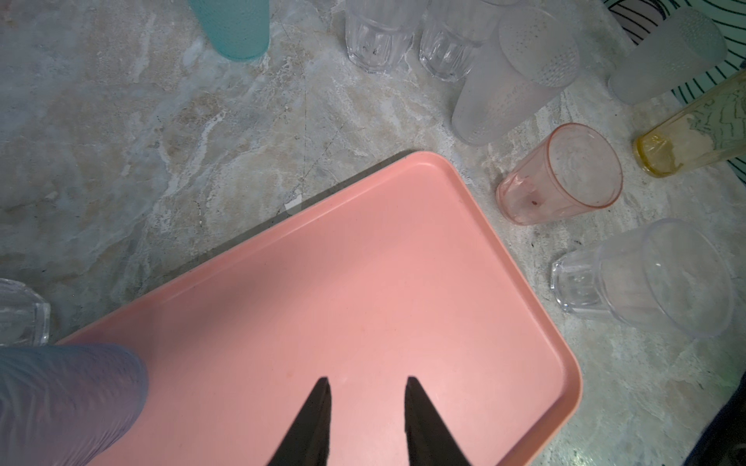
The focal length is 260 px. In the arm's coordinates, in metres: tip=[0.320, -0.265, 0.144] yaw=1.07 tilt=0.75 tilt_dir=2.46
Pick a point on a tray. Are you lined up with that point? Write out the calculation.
Tray: pixel (382, 290)
Spot straight below the gripper: (342, 345)
Gap right in the picture ~ 0.036 m
Gap up in the picture ~ 0.043 m
Picture right, in the arm's axes = (cos(yaw), sin(yaw)) = (cos(1.07), sin(1.07)) = (0.480, 0.877)
Picture up, in the arm's axes = (-sin(yaw), cos(yaw)) = (-0.877, 0.480)
Move = gap right * picture right + gap up * picture up = 0.036 * (0.480, 0.877) + 0.043 * (-0.877, 0.480) = (-0.020, 0.052) m
New position = tip + move = (0.320, -0.265) + (-0.020, 0.052) = (0.300, -0.213) m
Length of the move = sqrt((-0.020)**2 + 0.052**2) = 0.056 m
Lined up (within 0.02 m)? 0.056 >= 0.02, so no
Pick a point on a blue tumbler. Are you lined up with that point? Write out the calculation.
Blue tumbler: pixel (234, 21)
Spot straight below the gripper: (342, 345)
Gap right in the picture ~ -0.103 m
Gap up in the picture ~ 0.257 m
Picture right, in the arm's axes = (cos(yaw), sin(yaw)) = (cos(1.07), sin(1.07)) = (0.480, 0.877)
Picture up, in the arm's axes = (-sin(yaw), cos(yaw)) = (-0.877, 0.480)
Move = gap right * picture right + gap up * picture up = -0.103 * (0.480, 0.877) + 0.257 * (-0.877, 0.480) = (-0.275, 0.033) m
New position = tip + move = (0.320, -0.265) + (-0.275, 0.033) = (0.045, -0.232) m
Length of the move = sqrt((-0.275)**2 + 0.033**2) = 0.277 m
Lined up (within 0.02 m)? 0.277 >= 0.02, so no
